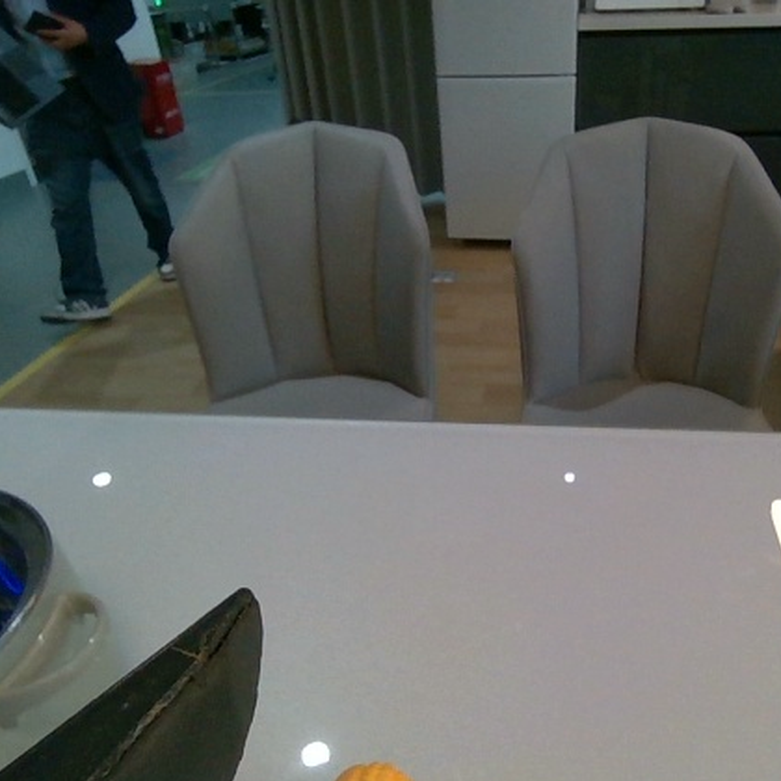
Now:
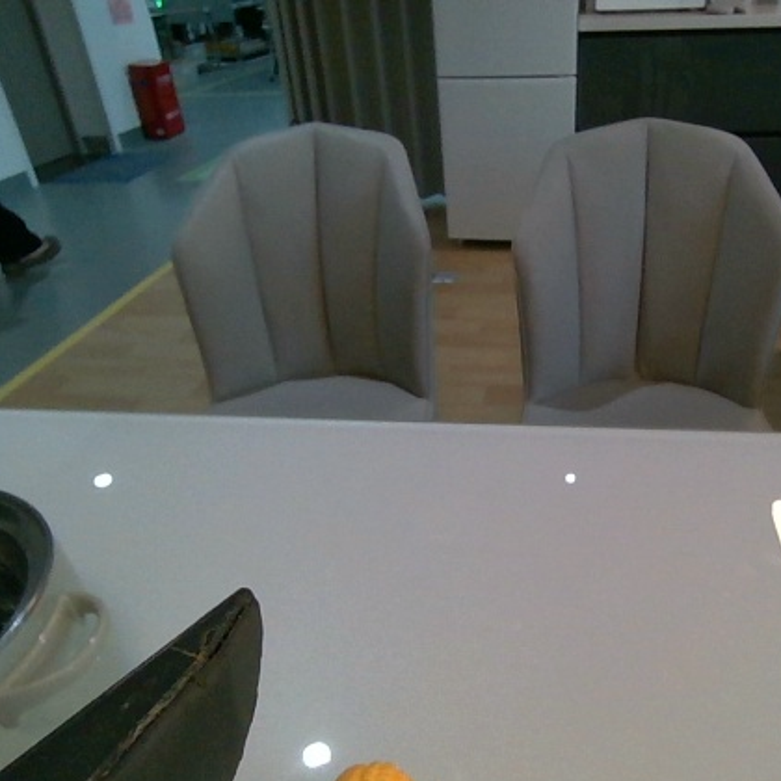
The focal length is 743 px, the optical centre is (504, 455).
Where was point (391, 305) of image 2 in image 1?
[390, 305]
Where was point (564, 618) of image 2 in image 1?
[564, 618]
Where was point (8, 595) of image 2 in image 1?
[7, 595]
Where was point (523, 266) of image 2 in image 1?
[522, 265]
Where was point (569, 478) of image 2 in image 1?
[569, 478]
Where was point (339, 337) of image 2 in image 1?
[338, 336]
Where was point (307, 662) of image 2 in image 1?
[307, 662]
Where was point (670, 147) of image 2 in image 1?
[669, 147]
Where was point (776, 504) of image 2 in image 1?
[775, 504]
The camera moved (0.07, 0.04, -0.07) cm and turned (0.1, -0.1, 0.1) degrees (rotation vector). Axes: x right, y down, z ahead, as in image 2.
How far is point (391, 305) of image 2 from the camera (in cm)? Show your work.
Match in image 1: (390, 305)
Lens distortion: small
Corrected for the turn = (390, 305) rotated by (-0.1, 0.1, -0.1) degrees = (391, 307)
Parallax in y = 307 - 305 = 2 px, too small to triangulate
Depth by eye: about 117.5 cm
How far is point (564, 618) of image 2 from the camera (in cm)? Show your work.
Match in image 1: (564, 618)
Lens distortion: small
Corrected for the turn = (564, 618) rotated by (-0.1, 0.1, -0.1) degrees = (566, 619)
Parallax in x = 566 - 564 = 2 px, too small to triangulate
Depth by eye: about 57.6 cm
